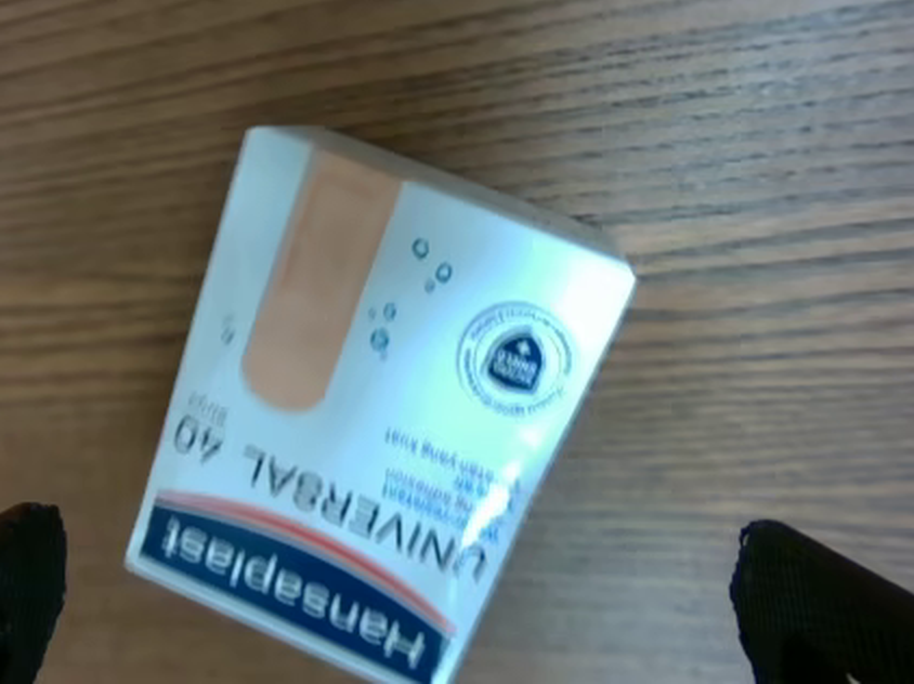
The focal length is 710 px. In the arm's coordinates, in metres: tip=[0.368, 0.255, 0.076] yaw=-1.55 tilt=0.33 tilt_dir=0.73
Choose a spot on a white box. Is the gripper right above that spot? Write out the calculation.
White box: at (410, 306)
Spot straight below the gripper: (445, 413)
Gap right in the image ≈ -0.008 m
Gap up in the image ≈ 0.022 m
Image right, in the arm's axes = (cos(yaw), sin(yaw)) = (cos(-1.55), sin(-1.55)) = (0.021, -1.000)
Image up, in the arm's axes = (-sin(yaw), cos(yaw)) = (1.000, 0.021)
Move = gap right · image right + gap up · image up = -0.008 · (0.021, -1.000) + 0.022 · (1.000, 0.021) = (0.022, 0.008) m
New position = tip + move = (0.368, 0.255) + (0.022, 0.008) = (0.390, 0.263) m
Distance to move = √(0.022² + 0.008²) = 0.023 m
Lined up (within 0.02 m)? 0.023 ≥ 0.02, so no
